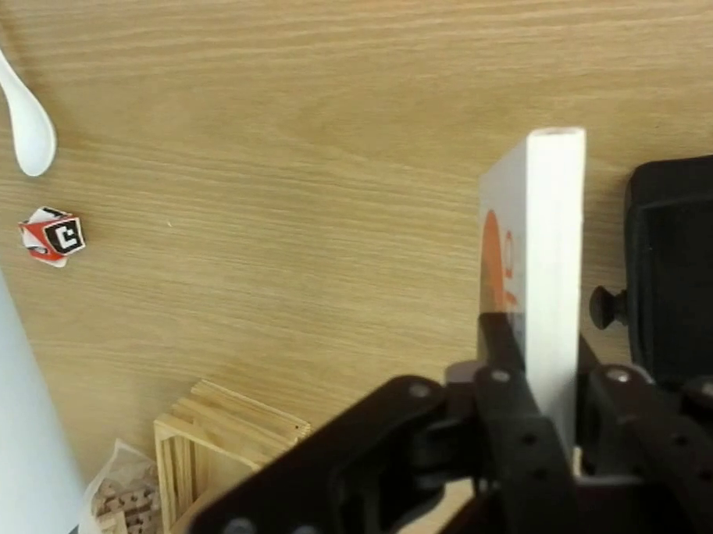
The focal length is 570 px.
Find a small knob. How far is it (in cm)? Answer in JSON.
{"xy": [608, 307], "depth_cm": 32.9}
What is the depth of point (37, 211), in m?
0.462
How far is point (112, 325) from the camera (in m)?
0.522
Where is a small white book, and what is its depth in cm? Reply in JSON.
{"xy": [554, 258], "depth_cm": 13.6}
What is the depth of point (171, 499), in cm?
54.4
